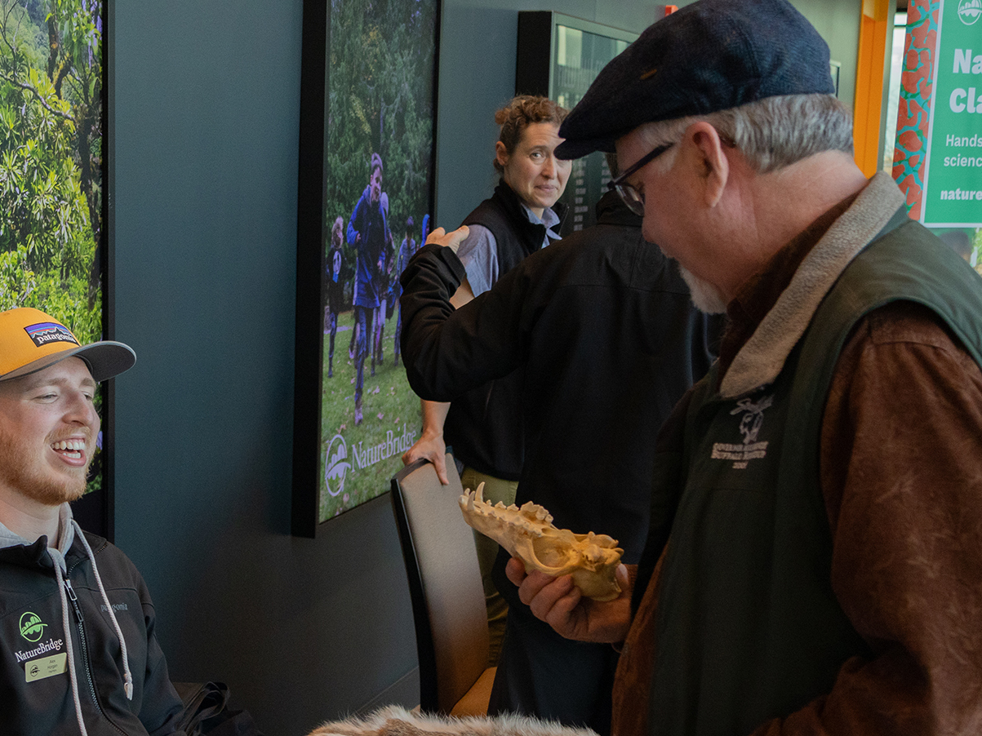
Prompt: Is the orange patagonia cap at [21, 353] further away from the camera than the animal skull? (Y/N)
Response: Y.

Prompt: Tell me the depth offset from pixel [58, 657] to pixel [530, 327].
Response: About 2.1 feet.

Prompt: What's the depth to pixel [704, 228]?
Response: About 5.5 feet.

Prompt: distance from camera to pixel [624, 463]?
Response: About 9.8 feet.

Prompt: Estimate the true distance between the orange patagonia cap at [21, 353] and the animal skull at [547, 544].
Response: About 2.7 feet.

